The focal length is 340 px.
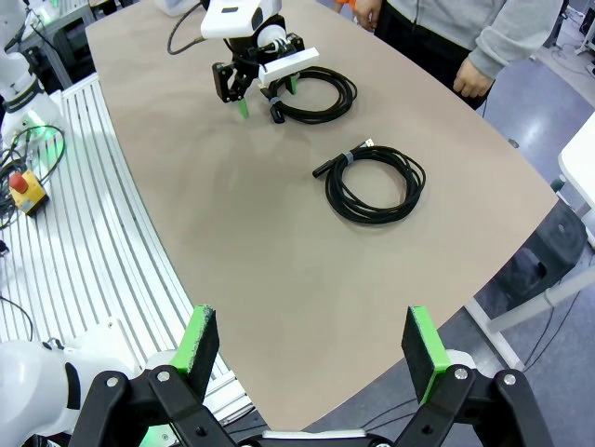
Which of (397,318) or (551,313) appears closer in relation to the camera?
(397,318)

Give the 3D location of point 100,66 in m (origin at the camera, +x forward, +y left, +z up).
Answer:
(0.643, 0.481, 0.399)

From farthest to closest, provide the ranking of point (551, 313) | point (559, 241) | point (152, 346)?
point (551, 313)
point (559, 241)
point (152, 346)

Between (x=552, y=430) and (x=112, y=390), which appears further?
(x=552, y=430)

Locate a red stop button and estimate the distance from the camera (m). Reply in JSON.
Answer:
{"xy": [23, 189], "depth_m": 0.573}

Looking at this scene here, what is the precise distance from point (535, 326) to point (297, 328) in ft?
4.571

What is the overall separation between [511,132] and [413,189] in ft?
6.184

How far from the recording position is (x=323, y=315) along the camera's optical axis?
393 millimetres

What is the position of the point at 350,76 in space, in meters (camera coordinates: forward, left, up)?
(0.600, -0.096, 0.299)

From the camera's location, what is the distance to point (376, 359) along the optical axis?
368 mm

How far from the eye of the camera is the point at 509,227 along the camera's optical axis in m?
0.452

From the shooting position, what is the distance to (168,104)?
56.2 centimetres

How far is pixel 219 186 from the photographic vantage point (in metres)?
0.476

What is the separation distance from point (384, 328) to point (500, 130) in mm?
1978

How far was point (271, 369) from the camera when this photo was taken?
0.362 m

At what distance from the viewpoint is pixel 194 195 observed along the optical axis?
469mm

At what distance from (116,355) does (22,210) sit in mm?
426

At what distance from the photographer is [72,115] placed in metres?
0.777
